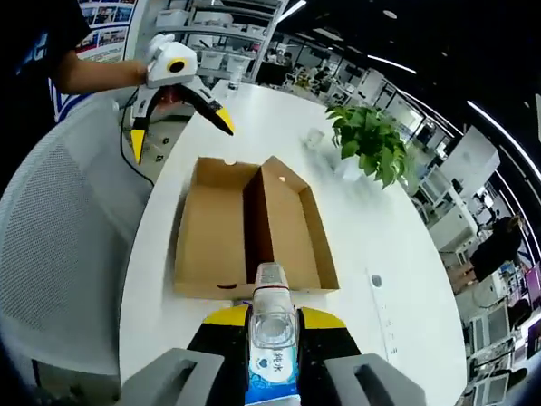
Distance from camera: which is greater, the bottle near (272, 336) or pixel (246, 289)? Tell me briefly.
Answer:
Pixel (246, 289) is more distant.
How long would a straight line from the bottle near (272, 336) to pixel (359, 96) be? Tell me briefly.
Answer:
Approximately 245.2 inches.
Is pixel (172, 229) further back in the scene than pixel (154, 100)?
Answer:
yes
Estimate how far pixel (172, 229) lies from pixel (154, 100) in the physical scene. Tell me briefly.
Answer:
Estimated: 10.3 inches.
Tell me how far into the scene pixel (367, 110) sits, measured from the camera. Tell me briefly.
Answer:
23.0 inches or so.
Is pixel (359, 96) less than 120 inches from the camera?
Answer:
no
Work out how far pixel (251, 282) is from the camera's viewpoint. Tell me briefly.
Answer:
It's roughly 13.7 inches from the lens.
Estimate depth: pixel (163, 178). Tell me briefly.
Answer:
Roughly 17.9 inches from the viewpoint.
